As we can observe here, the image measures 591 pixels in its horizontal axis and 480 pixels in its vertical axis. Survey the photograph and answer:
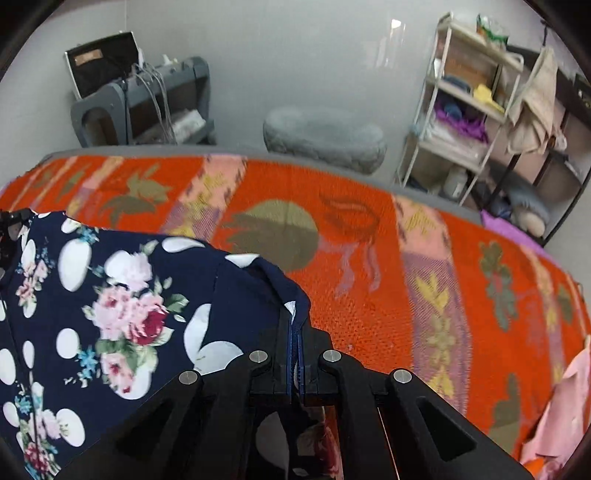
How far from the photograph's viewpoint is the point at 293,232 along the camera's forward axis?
7.83 inches

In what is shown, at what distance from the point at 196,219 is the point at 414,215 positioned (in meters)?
0.23

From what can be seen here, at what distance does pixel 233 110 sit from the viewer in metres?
0.89

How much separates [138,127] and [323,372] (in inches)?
31.80

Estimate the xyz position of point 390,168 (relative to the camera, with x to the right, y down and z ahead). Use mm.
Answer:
(462, -397, 979)

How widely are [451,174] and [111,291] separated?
1.13m

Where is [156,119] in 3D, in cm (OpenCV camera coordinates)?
(-48.6, -46.1, 58.5)

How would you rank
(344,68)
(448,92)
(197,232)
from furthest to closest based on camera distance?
(344,68), (448,92), (197,232)

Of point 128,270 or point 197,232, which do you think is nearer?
point 128,270

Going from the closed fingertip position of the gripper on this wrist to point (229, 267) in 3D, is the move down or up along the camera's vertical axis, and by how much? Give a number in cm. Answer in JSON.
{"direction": "up", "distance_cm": 2.5}

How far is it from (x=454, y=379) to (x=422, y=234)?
14.3cm

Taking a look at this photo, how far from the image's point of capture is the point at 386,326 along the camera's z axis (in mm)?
150

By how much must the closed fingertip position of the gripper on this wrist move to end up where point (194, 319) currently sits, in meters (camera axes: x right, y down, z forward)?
(-0.066, 0.008, 0.001)

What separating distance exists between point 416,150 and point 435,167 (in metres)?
0.23

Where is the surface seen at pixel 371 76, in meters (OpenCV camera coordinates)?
(0.305, -0.693, 0.669)

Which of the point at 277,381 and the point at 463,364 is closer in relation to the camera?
the point at 277,381

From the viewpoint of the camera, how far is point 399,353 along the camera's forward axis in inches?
5.40

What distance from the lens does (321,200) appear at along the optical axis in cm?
22.6

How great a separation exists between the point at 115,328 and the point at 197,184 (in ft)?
0.59

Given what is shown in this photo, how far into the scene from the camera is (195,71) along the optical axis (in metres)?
0.65

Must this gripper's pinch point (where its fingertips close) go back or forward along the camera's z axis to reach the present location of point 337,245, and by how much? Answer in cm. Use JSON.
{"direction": "forward", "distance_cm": 6.3}

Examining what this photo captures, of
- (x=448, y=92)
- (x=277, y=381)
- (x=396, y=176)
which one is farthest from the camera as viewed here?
(x=396, y=176)

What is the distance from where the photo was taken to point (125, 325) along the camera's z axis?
11.9 centimetres

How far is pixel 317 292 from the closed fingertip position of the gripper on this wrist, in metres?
0.04

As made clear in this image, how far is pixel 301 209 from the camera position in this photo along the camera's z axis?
0.709 ft

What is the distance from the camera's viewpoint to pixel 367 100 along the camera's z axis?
2.484 feet

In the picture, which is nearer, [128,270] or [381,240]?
[128,270]
